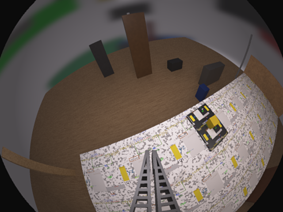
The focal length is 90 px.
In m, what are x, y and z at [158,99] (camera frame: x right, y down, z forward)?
(0.327, -0.112, 1.714)

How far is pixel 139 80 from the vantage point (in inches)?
84.24

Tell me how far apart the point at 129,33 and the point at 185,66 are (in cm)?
175.7

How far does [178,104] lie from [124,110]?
99.7 cm

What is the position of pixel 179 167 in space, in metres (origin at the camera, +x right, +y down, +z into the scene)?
(0.165, 0.272, 0.324)

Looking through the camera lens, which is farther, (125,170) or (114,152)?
(114,152)

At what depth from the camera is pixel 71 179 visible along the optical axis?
97.6cm

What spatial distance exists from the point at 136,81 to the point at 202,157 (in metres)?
2.04

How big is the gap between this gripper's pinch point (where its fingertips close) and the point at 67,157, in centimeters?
213.6

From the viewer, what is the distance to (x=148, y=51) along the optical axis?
171.8 centimetres

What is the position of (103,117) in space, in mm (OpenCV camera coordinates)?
(-731, 218, 1686)

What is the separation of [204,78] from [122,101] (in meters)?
1.76

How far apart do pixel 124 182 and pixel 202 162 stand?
0.37m

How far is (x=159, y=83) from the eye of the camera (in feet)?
6.45

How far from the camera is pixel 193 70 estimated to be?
210.5 centimetres

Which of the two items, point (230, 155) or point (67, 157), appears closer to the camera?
point (230, 155)

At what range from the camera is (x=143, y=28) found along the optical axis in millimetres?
1285

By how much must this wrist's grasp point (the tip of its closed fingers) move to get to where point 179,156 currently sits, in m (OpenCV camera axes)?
(0.161, 0.167, 0.238)

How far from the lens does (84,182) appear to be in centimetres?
97.7

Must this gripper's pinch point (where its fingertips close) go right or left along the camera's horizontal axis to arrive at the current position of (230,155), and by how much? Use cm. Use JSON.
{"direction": "right", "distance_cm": 45.3}

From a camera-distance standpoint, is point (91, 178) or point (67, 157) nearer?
point (91, 178)

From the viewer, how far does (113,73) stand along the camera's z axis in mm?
2511

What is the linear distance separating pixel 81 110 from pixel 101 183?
2.04 m

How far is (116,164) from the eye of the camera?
0.37 m
